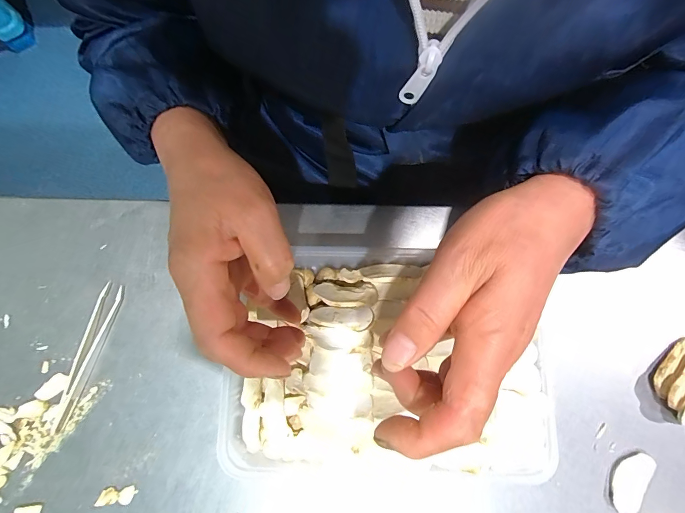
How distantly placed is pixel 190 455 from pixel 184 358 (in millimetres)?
70

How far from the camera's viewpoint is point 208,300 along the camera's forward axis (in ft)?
0.549

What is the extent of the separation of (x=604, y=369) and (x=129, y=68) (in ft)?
1.359

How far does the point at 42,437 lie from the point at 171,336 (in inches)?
4.49

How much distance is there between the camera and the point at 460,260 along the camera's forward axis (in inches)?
6.01

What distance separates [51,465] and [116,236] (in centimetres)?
17.7

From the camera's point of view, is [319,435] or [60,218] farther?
[60,218]

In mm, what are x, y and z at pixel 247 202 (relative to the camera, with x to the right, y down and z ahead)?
(-50, -28, 181)

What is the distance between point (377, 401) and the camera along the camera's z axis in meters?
0.243

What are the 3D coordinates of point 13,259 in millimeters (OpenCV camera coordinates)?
(-272, 2, 285)

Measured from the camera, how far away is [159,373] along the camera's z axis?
0.883 feet

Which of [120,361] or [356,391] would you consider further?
[120,361]

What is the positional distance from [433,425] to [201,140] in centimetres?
18.8

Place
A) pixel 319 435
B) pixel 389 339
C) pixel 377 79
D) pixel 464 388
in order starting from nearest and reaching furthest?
pixel 464 388, pixel 389 339, pixel 377 79, pixel 319 435

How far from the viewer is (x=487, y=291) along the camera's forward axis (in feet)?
0.486

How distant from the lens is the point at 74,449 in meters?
0.258

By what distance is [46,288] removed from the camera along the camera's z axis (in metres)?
0.281

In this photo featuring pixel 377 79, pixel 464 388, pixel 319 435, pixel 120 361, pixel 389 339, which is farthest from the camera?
pixel 120 361

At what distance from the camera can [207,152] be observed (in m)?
0.191

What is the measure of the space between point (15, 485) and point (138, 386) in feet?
0.348

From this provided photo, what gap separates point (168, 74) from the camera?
0.214 meters

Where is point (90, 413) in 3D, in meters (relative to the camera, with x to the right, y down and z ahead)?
(-0.191, 0.119, 0.261)

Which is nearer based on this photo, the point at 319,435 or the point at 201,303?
the point at 201,303
